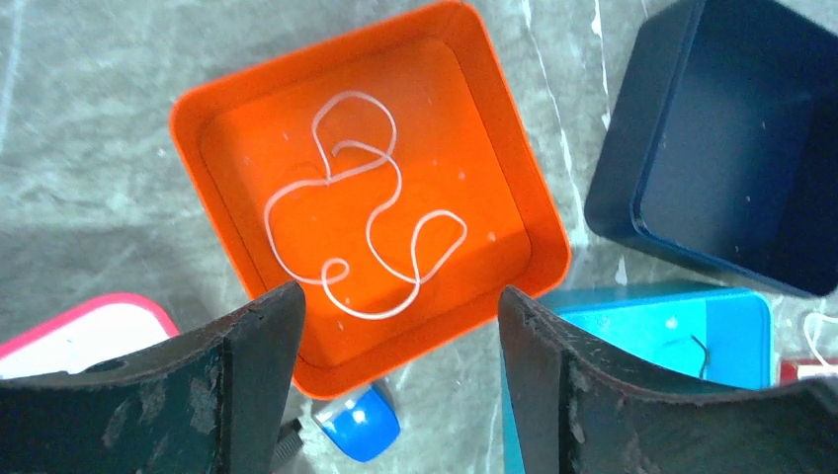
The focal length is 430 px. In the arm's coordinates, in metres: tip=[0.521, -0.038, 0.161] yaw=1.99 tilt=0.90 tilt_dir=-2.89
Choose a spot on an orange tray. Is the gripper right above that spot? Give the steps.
Orange tray: at (539, 189)
Spot straight below the gripper: (365, 264)
Offset right in the picture ≈ 0.102 m
Offset up in the picture ≈ 0.050 m
Picture right, in the arm's axes = (cos(yaw), sin(yaw)) = (cos(1.99), sin(1.99)) = (-0.407, 0.913)
Picture up, in the arm's axes = (-sin(yaw), cos(yaw)) = (-0.913, -0.407)
Move = offset right · picture right + offset up · picture up = 0.102 · (-0.407, 0.913) + 0.050 · (-0.913, -0.407) = (-0.087, 0.073) m
Target = tip + move = (0.521, -0.038) + (-0.087, 0.073) = (0.434, 0.035) m
Distance to move = √((-0.087)² + 0.073²) = 0.114 m
Lined up (within 0.02 m)? 0.114 ≥ 0.02, so no
